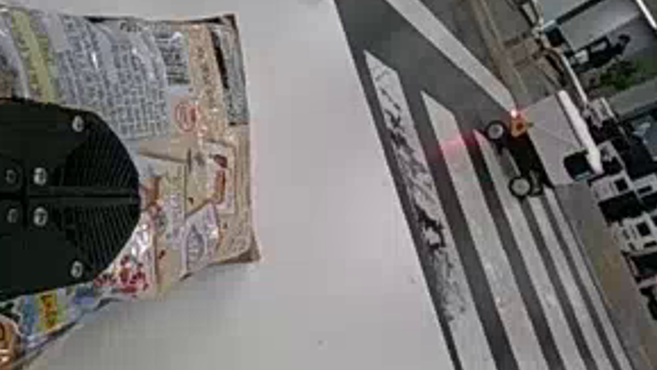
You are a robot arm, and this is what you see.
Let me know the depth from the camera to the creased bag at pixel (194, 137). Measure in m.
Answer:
0.28
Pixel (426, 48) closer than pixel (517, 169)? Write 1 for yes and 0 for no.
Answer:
1
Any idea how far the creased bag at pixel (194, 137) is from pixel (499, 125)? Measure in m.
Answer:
4.54
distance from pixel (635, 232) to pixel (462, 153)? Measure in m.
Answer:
5.89
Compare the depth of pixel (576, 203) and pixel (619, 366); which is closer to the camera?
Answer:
pixel (619, 366)
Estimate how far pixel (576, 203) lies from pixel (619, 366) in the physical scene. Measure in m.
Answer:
2.44
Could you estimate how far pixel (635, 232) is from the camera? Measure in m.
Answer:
8.11
